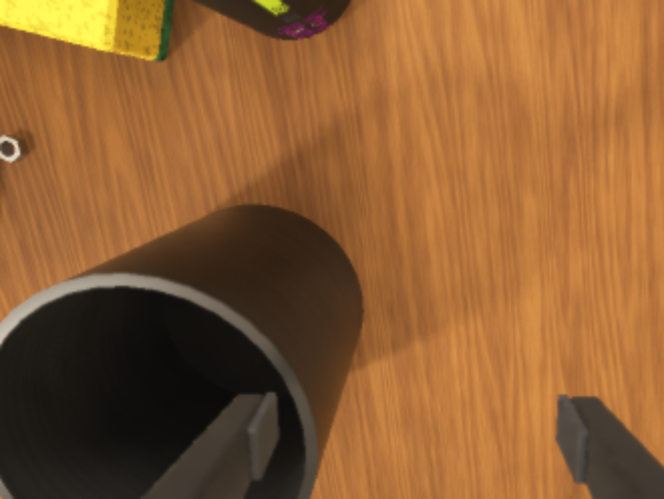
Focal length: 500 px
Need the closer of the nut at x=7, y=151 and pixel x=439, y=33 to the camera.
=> pixel x=439, y=33
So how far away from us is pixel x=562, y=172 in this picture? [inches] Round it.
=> about 7 inches
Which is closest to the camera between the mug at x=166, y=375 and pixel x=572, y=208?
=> pixel x=572, y=208
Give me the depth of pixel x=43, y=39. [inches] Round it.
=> about 8 inches
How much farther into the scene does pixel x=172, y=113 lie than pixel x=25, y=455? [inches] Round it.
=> about 2 inches
